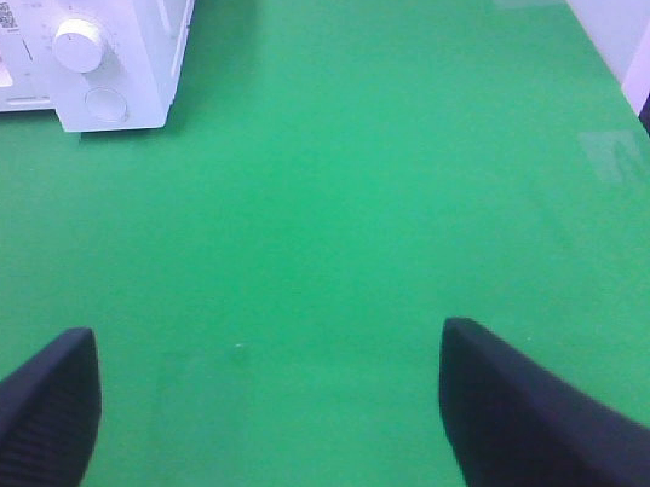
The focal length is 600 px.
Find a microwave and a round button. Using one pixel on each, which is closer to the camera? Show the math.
Microwave: pixel (70, 28), depth ≈ 44.8 cm
Round button: pixel (105, 102), depth ≈ 51.1 cm
Depths: 44.8 < 51.1
Closer to the camera: microwave
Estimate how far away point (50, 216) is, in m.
0.494
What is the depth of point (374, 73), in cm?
58.5
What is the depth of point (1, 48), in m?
0.474
